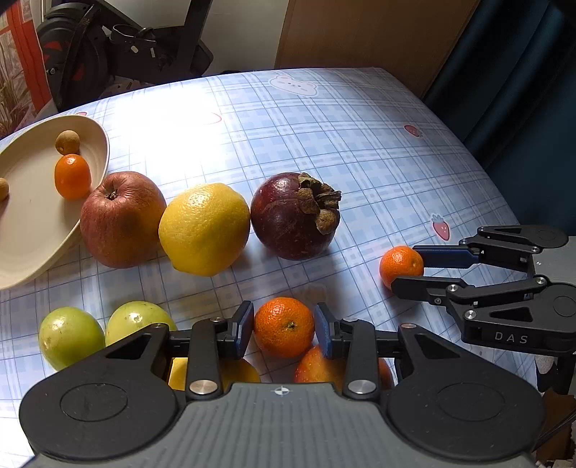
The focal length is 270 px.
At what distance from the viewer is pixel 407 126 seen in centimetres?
32.6

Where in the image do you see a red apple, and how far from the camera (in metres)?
(121, 220), 0.135 metres

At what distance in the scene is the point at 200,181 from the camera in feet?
0.714

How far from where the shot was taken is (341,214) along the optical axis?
229mm

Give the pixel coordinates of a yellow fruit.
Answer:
(223, 371)

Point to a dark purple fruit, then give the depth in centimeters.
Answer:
(293,216), 15.7 centimeters

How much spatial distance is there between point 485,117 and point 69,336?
631 millimetres

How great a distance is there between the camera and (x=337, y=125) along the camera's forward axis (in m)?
0.288

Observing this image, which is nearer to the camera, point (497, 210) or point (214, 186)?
point (214, 186)

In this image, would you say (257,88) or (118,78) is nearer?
(257,88)

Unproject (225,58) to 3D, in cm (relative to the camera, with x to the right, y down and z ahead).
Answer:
(-24.9, -79.5, 94.4)

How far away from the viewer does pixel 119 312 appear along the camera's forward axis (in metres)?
0.127

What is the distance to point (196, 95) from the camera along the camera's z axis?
0.275 meters

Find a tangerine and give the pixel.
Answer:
[284, 326]

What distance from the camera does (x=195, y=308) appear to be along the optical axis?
171 millimetres

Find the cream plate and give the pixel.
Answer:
(25, 223)

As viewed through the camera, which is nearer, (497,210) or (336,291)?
(336,291)

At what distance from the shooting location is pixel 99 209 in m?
0.131

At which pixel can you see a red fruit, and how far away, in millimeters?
[320, 367], 119 millimeters

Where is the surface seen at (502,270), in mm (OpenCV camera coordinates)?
(264, 34, 242)

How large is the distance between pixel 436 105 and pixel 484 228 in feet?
1.374

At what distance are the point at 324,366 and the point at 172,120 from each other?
0.268 m

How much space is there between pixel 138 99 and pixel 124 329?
28.0cm
